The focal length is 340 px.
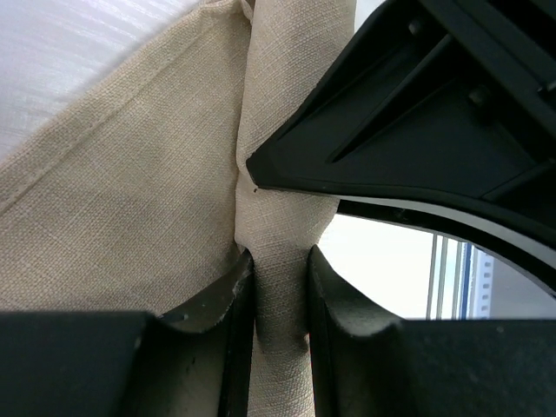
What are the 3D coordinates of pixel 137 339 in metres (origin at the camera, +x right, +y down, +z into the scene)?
(-0.015, 0.014, 0.035)

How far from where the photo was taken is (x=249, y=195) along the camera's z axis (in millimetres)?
137

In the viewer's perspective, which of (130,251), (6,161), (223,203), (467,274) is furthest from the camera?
(467,274)

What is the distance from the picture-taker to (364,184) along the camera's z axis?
0.10 metres

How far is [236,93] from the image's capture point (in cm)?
14.8

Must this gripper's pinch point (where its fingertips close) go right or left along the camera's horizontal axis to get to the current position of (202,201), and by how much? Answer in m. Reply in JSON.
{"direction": "left", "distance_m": 0.031}

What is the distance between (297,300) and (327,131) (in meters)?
0.06

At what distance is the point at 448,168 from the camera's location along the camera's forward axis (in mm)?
93

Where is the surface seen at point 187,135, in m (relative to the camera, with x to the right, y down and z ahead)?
(-0.038, -0.029, 0.133)

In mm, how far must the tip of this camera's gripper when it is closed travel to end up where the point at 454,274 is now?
216

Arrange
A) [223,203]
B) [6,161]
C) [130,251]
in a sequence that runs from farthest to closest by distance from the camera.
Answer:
[223,203] → [130,251] → [6,161]

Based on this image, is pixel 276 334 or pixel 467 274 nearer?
pixel 276 334

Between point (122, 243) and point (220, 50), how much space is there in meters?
0.09

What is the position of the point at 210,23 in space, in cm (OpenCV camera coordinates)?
(-3.0, -7.7, 13.8)

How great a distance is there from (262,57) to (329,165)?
0.177ft

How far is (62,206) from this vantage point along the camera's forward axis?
0.349 ft

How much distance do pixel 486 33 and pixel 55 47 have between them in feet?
0.40

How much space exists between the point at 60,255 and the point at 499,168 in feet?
0.42

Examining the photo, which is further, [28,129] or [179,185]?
[179,185]

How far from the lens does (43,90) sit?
0.336 ft

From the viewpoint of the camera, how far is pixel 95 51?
11.1cm

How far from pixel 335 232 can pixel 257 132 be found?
83mm

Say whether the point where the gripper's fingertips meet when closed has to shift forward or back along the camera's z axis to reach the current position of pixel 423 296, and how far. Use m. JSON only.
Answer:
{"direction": "forward", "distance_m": 0.115}

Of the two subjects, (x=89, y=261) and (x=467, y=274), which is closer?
(x=89, y=261)

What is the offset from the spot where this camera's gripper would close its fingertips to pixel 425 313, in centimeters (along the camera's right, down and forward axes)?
(11.7, 6.5, 12.6)

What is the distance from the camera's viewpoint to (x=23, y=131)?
100 mm

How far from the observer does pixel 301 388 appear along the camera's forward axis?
0.420 feet
